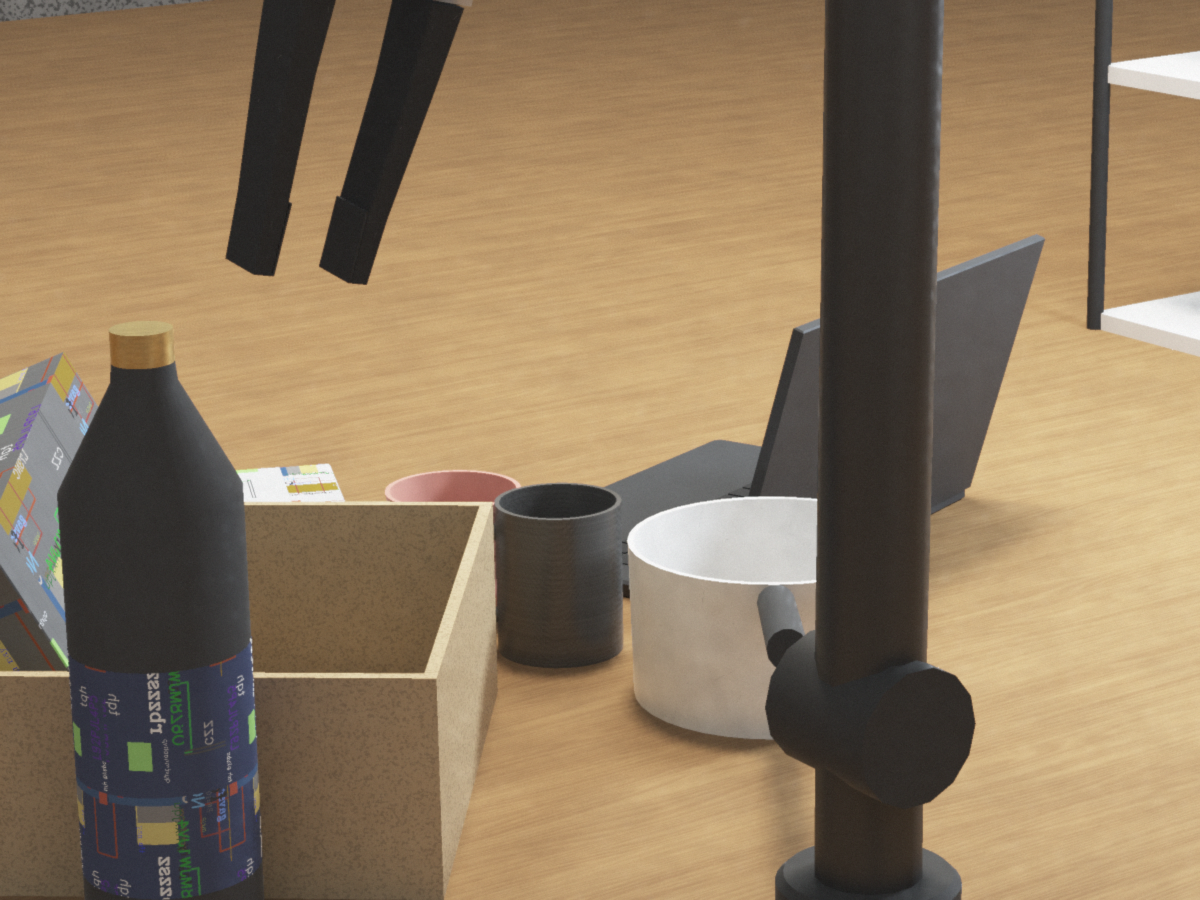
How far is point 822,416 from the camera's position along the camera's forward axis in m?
1.432

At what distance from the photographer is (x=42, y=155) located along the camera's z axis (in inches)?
141.43

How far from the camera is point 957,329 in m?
2.077

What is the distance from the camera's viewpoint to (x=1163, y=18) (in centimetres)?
450.7

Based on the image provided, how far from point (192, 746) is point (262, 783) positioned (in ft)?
0.334

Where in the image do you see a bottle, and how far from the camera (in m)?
[159, 642], 1.438 m

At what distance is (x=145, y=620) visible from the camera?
1.435 metres

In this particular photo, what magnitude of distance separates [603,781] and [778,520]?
0.261 meters

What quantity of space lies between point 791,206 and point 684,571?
4.555ft

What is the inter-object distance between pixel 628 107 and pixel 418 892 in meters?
2.375

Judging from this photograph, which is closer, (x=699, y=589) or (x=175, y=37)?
(x=699, y=589)

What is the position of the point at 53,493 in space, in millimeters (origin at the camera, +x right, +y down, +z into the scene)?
(-294, 23, 1653)

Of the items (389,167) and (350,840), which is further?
(350,840)

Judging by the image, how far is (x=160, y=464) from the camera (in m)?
1.427

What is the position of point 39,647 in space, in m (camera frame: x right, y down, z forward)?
(-0.289, 0.102, 1.585)

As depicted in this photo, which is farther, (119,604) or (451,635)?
(451,635)

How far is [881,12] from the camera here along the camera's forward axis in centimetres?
136.3

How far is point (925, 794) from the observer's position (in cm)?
146.0
